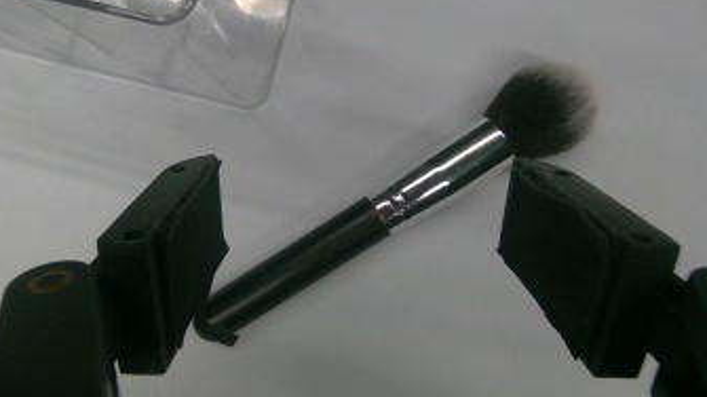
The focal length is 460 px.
Operator: How long is the silver ferrule @ x=478, y=155 physically in cm? Roughly is fine. Return JSON.
Robot: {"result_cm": 5}
Operator: Now find how far the makeup brush @ x=537, y=119 is from the silver ferrule @ x=478, y=155. [cm] Roughly is fine. Return JSON.
Robot: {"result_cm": 2}
Operator: distance from camera to the silver ferrule @ x=478, y=155 in cm? Roughly is fine. Return JSON.
Robot: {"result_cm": 16}
